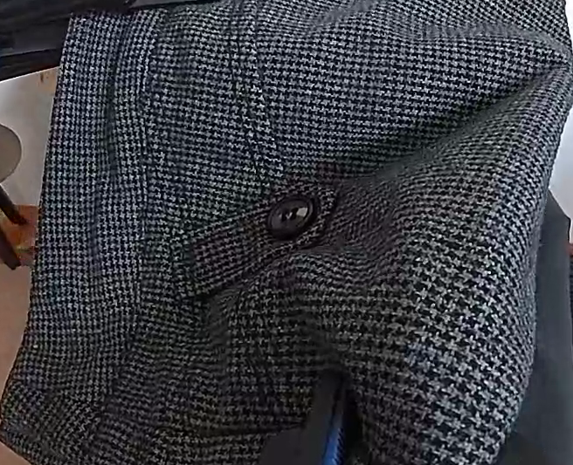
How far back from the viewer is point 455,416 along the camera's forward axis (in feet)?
0.279

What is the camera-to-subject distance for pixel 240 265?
0.175m

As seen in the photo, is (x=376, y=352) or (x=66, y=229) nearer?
(x=376, y=352)

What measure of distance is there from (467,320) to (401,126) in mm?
87

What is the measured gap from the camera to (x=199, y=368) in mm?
155

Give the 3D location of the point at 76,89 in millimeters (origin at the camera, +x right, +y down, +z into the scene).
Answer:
(-79, -52, 184)

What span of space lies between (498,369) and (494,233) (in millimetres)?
30

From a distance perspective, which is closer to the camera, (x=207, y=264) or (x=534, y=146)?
(x=534, y=146)

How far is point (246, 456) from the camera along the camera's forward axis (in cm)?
12.6

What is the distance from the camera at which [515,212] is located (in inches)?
4.36

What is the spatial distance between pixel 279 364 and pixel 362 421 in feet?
0.128

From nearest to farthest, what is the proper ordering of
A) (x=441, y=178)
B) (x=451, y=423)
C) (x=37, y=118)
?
(x=451, y=423) < (x=441, y=178) < (x=37, y=118)

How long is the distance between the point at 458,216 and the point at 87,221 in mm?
131

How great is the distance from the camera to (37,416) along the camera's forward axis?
16.7cm

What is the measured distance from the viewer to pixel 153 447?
0.472ft

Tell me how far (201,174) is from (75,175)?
4.7 centimetres

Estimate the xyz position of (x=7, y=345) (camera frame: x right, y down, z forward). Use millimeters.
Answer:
(-231, 87, 391)

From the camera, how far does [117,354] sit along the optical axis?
0.176m

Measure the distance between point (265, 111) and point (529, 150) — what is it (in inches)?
3.47

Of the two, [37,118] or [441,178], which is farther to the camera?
[37,118]

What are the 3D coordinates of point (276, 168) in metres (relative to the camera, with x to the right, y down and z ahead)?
(-0.004, -0.021, 0.180)

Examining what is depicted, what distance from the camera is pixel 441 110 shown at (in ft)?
0.528

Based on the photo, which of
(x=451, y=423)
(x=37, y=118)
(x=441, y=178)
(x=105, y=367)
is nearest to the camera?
(x=451, y=423)
